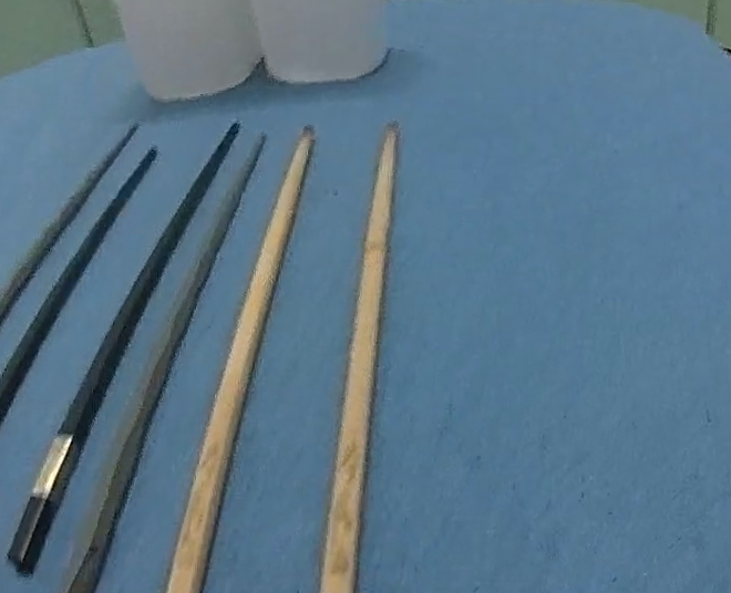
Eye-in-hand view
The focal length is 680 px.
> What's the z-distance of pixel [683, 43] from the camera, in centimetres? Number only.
37.2
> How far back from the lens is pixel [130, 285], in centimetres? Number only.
24.2
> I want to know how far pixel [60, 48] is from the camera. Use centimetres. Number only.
150.3
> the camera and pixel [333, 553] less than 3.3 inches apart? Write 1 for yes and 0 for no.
0
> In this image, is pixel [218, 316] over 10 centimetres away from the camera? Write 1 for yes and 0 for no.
1
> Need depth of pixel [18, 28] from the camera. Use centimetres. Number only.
139.1
